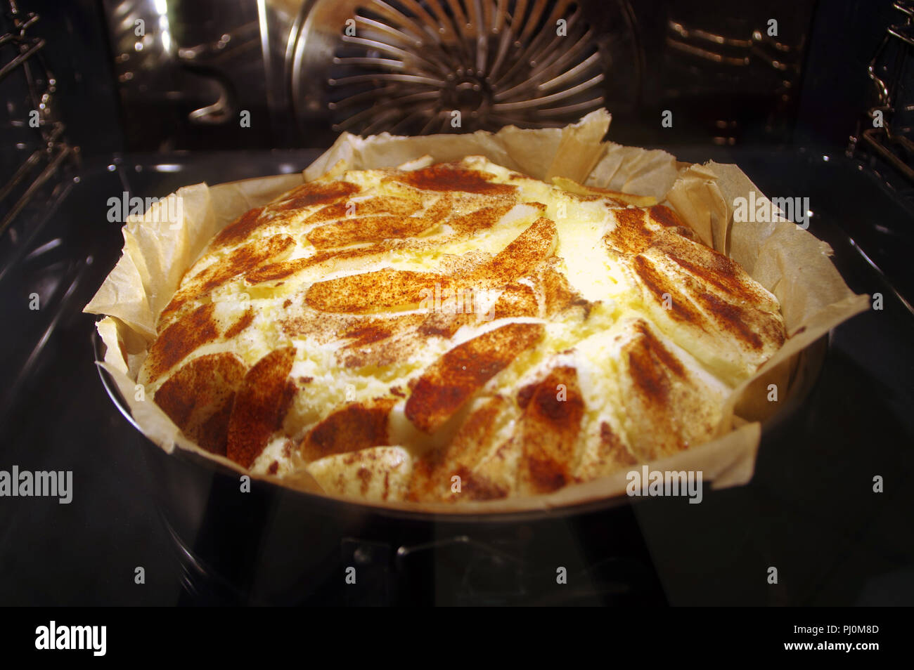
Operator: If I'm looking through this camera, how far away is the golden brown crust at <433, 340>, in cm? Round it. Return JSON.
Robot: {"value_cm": 36}
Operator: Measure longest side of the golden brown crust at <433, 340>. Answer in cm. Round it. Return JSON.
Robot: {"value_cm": 23}
